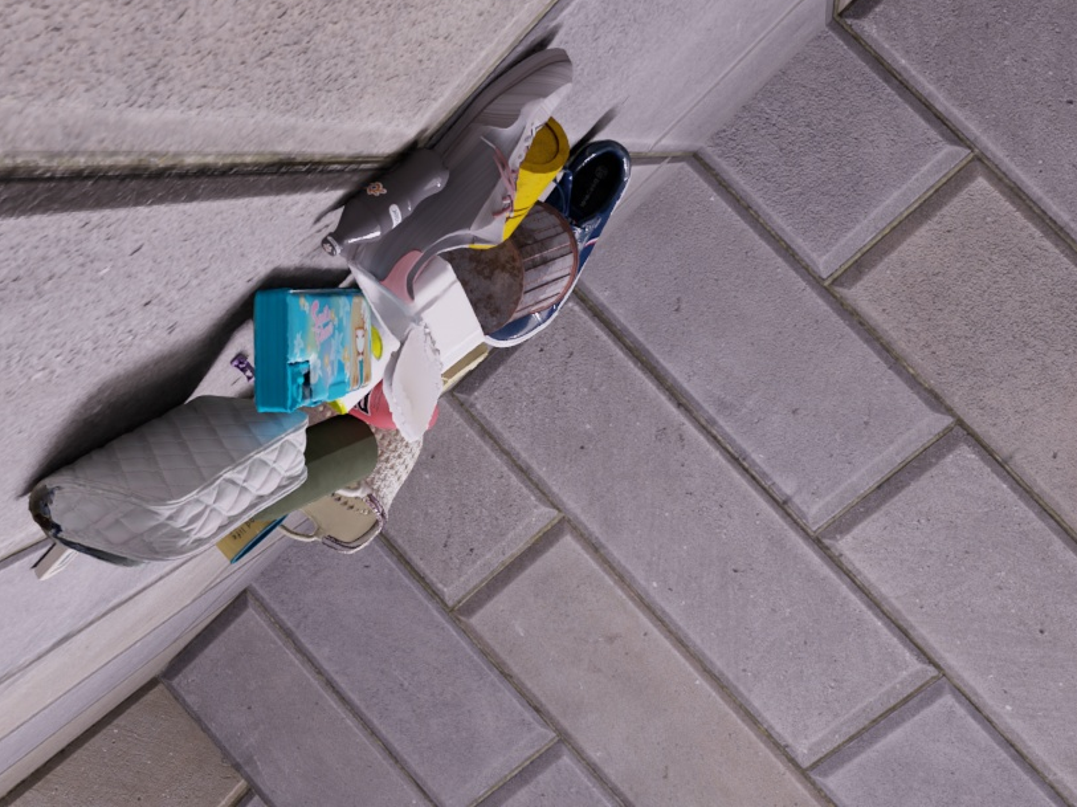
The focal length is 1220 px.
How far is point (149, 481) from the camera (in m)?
0.881
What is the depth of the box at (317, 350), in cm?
99.6
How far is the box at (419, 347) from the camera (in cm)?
101.6
